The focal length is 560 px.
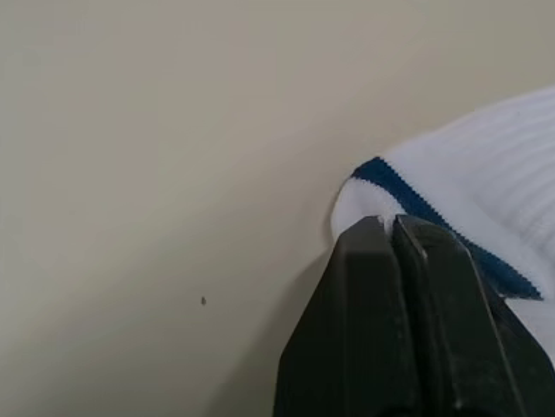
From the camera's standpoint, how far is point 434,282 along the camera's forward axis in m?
0.069

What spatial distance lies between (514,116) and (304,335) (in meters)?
0.076

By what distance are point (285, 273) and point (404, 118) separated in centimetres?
4.4

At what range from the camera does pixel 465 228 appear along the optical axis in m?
0.105

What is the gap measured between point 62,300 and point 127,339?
1.3cm

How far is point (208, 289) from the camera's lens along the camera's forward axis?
10.0cm

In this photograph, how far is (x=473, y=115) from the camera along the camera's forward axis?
11.7 cm

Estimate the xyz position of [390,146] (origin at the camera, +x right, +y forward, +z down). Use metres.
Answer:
(0.024, 0.115, -0.013)

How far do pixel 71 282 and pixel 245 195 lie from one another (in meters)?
0.034

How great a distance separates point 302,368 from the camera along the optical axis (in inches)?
2.55

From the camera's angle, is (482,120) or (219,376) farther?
(482,120)

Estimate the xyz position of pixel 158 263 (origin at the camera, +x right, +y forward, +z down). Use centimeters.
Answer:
(-2.1, 10.2, 1.0)

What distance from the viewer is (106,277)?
0.100 m

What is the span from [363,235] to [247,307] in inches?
0.99

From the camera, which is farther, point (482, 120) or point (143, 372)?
point (482, 120)

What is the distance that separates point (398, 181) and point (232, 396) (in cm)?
5.1

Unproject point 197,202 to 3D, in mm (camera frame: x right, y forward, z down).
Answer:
(-15, 109, -1)

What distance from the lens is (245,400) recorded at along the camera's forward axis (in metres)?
0.090

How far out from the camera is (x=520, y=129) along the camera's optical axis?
11.4cm

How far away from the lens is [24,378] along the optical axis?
90 mm
